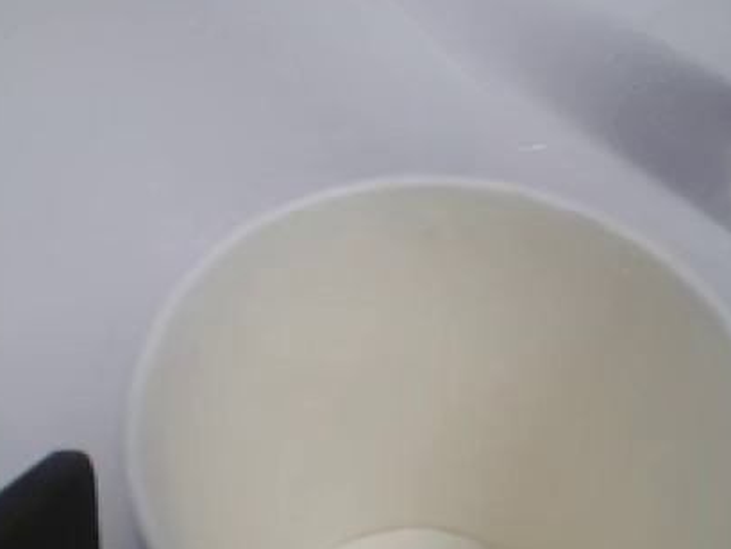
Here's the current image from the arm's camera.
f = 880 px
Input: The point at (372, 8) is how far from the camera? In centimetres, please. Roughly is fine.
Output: About 33 centimetres.
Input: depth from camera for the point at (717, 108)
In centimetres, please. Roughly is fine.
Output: About 28 centimetres.
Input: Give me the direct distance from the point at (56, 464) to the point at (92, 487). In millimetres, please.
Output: About 7 millimetres.
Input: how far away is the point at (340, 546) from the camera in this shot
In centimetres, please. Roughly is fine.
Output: About 16 centimetres.
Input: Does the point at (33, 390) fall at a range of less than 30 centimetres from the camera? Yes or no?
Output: Yes.
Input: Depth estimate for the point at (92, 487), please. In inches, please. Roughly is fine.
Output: About 5 inches.
